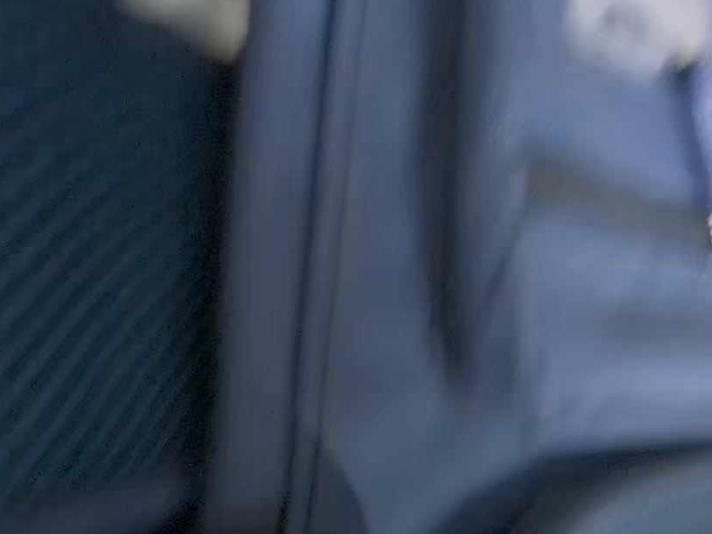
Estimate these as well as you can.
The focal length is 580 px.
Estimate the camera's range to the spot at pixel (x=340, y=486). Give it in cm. 9.1 centimeters.
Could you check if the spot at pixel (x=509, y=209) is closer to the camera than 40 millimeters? No.
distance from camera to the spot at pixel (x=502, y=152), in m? 0.089 meters.
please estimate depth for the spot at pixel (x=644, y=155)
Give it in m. 0.126 meters.
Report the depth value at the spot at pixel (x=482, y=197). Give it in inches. 3.5 inches.
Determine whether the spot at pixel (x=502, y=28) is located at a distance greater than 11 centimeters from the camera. No.
